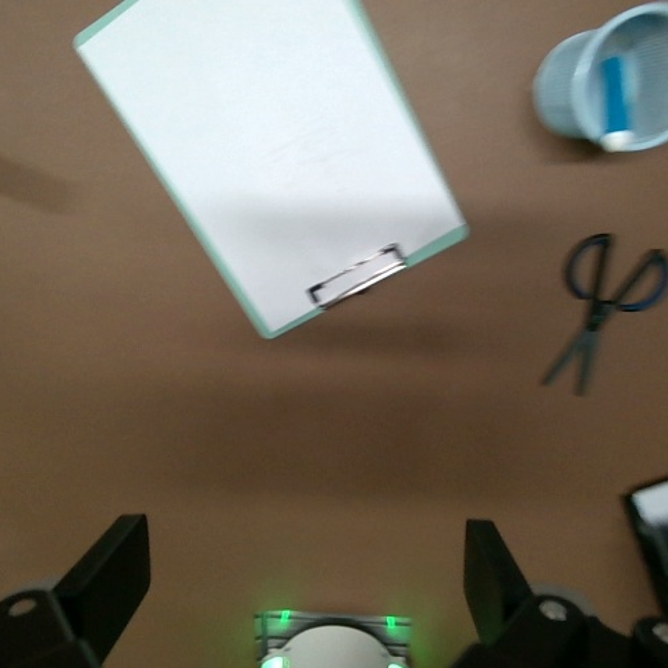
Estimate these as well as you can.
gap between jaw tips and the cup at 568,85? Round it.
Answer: Approximately 36 centimeters
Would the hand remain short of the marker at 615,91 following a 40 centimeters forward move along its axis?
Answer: No
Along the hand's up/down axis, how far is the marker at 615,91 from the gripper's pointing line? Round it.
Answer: 22 centimeters up
